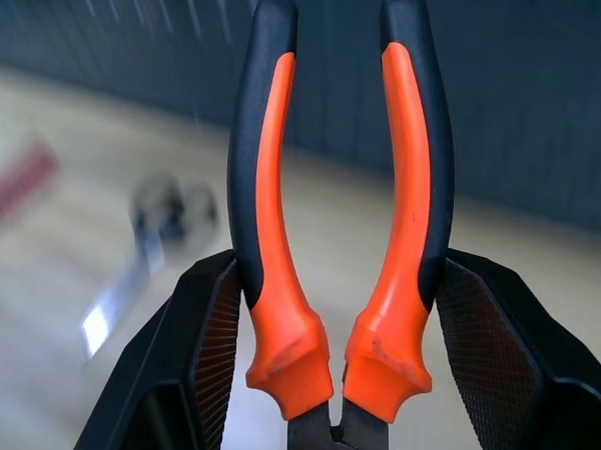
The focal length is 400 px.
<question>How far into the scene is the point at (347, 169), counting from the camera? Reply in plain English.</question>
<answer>From the viewpoint of this photo, the point at (347, 169) is 0.306 metres away.</answer>
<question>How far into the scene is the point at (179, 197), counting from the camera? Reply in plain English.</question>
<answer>From the viewpoint of this photo, the point at (179, 197) is 0.297 metres away.</answer>
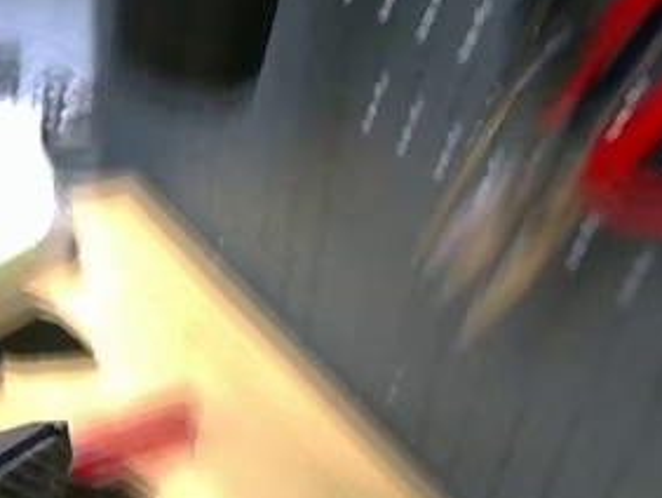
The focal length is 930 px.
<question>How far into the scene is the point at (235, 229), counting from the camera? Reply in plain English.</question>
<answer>From the viewpoint of this photo, the point at (235, 229) is 0.547 metres away.</answer>
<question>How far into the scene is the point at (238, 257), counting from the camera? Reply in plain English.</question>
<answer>From the viewpoint of this photo, the point at (238, 257) is 0.550 metres away.</answer>
